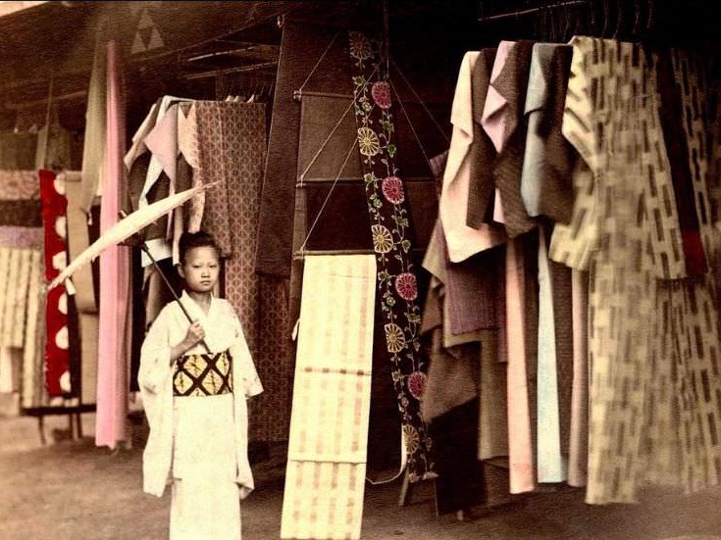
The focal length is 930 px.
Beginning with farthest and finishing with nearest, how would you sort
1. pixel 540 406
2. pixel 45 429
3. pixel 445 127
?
pixel 45 429
pixel 445 127
pixel 540 406

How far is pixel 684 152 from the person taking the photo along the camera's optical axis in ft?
12.7

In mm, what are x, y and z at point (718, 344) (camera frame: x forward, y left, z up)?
(3970, -1527, -318)

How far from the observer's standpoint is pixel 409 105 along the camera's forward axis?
4593 millimetres

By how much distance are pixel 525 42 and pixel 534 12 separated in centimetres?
48

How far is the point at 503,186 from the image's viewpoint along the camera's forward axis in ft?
12.2

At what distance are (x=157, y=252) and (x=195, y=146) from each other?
0.54 meters

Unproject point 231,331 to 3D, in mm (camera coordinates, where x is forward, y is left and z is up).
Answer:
(3990, 558, -267)

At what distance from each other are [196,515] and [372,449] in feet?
3.41

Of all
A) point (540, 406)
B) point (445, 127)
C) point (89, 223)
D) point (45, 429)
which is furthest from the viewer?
point (45, 429)

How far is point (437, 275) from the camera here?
160 inches

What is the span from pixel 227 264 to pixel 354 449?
116 centimetres

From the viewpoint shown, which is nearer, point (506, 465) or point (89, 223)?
point (506, 465)

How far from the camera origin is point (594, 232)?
12.0ft

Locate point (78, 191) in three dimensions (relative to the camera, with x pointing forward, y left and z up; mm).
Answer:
(5902, 1799, 501)

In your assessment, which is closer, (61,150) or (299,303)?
(299,303)

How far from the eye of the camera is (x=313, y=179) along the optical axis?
4.29m

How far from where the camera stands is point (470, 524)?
15.3ft

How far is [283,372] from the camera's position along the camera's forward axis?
15.6ft

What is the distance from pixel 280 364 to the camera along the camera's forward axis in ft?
15.6

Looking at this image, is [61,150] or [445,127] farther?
[61,150]

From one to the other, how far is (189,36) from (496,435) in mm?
2608

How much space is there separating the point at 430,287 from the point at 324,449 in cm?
86
